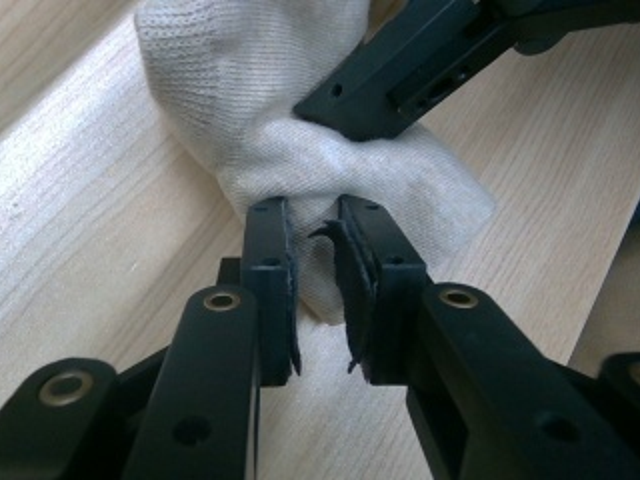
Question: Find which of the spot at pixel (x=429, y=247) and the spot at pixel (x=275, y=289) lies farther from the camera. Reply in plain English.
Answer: Comparing the spot at pixel (x=429, y=247) with the spot at pixel (x=275, y=289), the object at greater depth is the spot at pixel (x=429, y=247).

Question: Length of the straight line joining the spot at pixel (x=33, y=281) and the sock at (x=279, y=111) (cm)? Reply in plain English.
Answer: The actual distance between the spot at pixel (x=33, y=281) and the sock at (x=279, y=111) is close to 7 cm.

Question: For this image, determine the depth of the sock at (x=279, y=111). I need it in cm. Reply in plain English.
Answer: From where the picture was taken, the sock at (x=279, y=111) is about 10 cm away.

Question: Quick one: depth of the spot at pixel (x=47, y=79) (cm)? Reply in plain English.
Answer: The estimated depth of the spot at pixel (x=47, y=79) from the camera is 11 cm.

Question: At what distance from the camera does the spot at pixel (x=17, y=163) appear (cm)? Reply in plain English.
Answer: Along the camera's viewing axis, the spot at pixel (x=17, y=163) is 10 cm out.

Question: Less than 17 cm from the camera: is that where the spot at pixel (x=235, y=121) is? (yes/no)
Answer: Yes.

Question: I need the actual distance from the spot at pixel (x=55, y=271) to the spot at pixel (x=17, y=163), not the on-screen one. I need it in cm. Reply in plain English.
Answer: In the real scene, the spot at pixel (x=55, y=271) and the spot at pixel (x=17, y=163) are separated by 3 cm, point to point.

